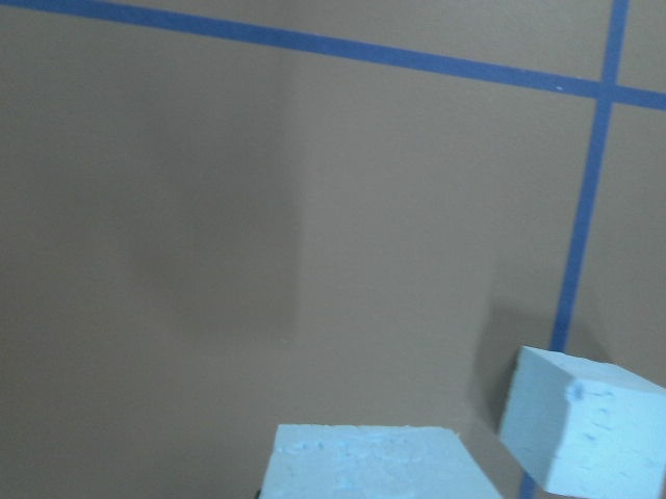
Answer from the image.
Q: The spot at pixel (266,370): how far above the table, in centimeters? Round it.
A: ~0 cm
